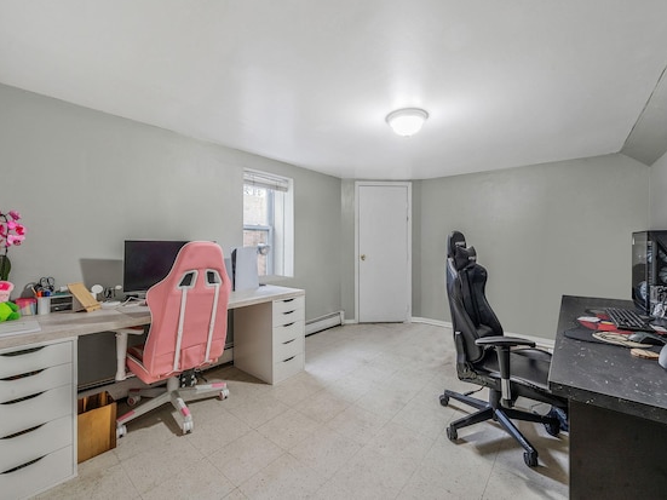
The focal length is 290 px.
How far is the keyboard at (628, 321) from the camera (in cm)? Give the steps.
Edge pixels: (604, 311), (653, 331)
Actual size ≈ 31.7 cm
Size in pixels = sqrt((653 - 604)^2 + (331 - 311)^2) = 53 px
Depth = focal length * actual size / size in pixels = 290 * 31.7 / 53 = 173.5 cm
